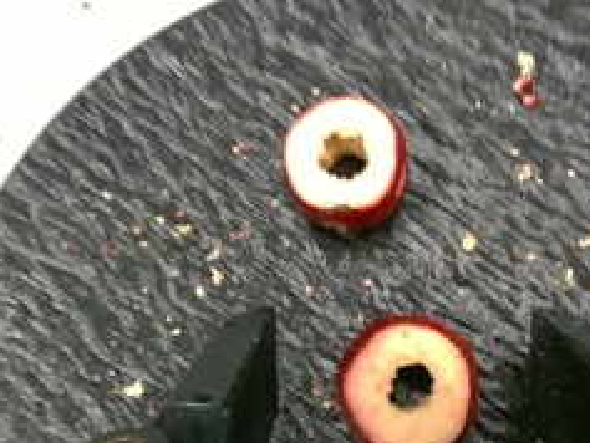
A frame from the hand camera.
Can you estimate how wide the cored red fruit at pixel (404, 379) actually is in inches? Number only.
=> 1.1
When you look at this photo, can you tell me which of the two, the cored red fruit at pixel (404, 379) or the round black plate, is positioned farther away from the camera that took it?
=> round black plate
